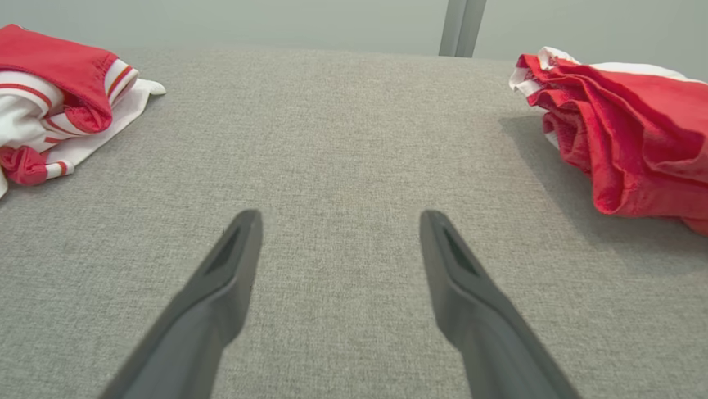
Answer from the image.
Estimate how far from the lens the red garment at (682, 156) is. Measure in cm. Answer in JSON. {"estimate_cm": 18.9}
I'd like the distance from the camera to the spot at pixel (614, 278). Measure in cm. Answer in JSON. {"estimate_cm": 20.8}
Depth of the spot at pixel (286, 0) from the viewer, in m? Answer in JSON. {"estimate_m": 0.699}
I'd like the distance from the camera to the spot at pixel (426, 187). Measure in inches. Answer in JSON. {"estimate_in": 9.8}
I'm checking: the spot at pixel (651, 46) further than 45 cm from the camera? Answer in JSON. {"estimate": true}
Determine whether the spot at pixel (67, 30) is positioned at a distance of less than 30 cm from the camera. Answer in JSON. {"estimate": false}
